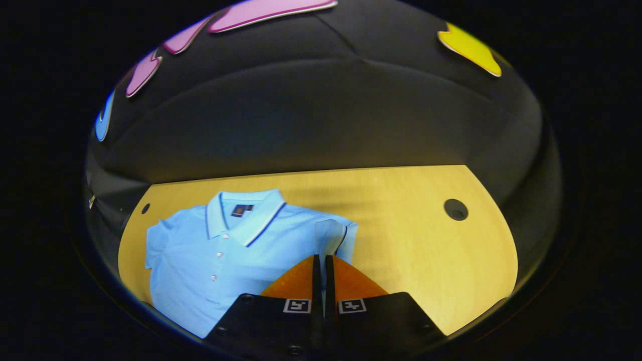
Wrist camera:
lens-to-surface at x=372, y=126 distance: 22.7 cm.
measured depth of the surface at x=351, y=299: 6.8 cm.
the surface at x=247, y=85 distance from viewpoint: 15.7 cm.
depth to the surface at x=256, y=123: 21.5 cm.
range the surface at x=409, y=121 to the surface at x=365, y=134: 8.0 cm.
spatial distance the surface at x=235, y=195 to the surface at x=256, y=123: 17.2 cm.
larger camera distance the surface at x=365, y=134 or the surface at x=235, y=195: The surface at x=235, y=195.
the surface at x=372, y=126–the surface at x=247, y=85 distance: 19.8 cm.
